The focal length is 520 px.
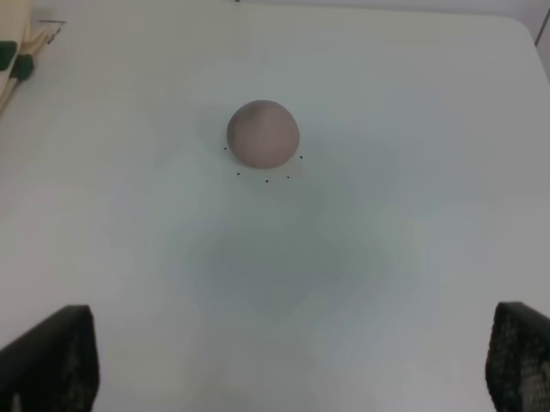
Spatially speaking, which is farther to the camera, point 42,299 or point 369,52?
point 369,52

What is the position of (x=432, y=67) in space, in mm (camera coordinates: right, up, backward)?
(173, 155, -586)

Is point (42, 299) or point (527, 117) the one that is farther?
point (527, 117)

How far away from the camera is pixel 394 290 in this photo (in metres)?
0.402

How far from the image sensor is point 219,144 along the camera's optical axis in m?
0.509

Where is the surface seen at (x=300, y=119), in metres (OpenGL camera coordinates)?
(0.024, 0.089, -0.532)

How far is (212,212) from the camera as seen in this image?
0.454 metres

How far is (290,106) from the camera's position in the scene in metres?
0.545

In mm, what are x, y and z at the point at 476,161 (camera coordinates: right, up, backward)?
(186, 42, -491)

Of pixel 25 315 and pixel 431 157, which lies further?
pixel 431 157

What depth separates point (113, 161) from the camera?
494 millimetres

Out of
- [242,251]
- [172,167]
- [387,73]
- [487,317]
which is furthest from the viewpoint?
[387,73]

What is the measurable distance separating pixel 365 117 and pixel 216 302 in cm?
25.3

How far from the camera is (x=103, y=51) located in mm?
610

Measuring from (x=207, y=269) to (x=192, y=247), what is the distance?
0.026 meters

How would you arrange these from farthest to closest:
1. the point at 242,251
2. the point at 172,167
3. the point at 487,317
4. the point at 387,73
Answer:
1. the point at 387,73
2. the point at 172,167
3. the point at 242,251
4. the point at 487,317

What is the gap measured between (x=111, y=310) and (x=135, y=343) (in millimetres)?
35

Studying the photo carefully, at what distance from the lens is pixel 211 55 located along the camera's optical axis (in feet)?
1.985

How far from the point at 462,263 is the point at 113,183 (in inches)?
12.17

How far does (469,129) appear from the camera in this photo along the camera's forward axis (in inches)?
20.47

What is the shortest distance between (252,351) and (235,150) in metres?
0.184

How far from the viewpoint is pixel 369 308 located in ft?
1.287

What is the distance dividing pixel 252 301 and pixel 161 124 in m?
0.226
